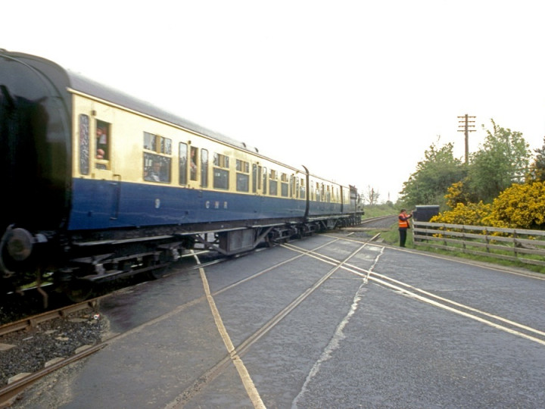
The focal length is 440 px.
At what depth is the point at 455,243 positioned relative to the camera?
1600cm

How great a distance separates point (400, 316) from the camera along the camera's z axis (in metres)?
6.61

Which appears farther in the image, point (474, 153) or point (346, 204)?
point (346, 204)

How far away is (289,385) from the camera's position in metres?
3.99

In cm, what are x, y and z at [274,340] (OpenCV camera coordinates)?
(2, 164, 531)

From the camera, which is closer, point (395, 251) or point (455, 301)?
point (455, 301)

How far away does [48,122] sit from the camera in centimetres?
608

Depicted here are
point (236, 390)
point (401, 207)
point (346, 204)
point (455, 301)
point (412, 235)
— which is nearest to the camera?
point (236, 390)

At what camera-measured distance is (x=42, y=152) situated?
20.0 feet

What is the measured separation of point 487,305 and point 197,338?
4.95 meters

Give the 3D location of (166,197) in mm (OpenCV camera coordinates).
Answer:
(-2058, -140, 8578)

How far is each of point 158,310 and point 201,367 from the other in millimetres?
2404

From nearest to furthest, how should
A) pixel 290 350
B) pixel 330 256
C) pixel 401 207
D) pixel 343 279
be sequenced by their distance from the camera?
1. pixel 290 350
2. pixel 343 279
3. pixel 330 256
4. pixel 401 207

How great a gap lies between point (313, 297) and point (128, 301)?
3.16 m

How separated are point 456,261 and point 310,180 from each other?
9.46 meters

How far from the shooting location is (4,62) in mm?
6262

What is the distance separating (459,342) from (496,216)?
13.4m

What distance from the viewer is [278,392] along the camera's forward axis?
3.85m

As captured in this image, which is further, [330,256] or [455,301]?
[330,256]

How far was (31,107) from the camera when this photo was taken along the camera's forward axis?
20.1ft

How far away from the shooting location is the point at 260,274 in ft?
33.4

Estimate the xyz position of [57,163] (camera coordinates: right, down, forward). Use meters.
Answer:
(-2.96, -0.57, 6.05)

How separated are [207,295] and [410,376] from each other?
167 inches
